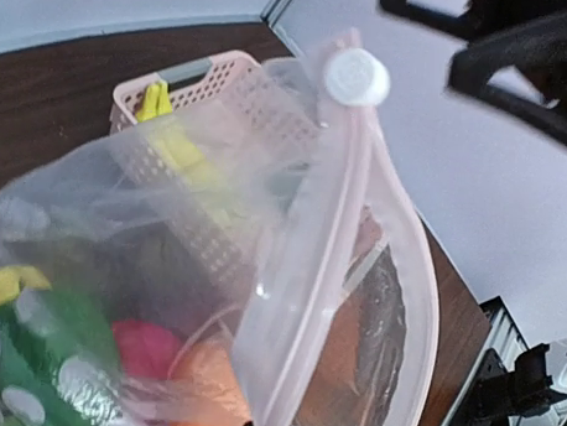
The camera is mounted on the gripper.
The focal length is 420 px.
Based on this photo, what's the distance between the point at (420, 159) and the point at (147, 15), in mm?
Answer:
516 millimetres
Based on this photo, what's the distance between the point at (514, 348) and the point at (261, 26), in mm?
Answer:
760 millimetres
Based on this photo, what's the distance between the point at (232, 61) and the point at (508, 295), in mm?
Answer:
619 millimetres
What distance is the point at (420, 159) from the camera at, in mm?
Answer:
Somewhere near 714 millimetres.
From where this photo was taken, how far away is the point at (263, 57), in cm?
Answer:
I'd say 67.2 centimetres.
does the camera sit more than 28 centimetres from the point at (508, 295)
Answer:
yep
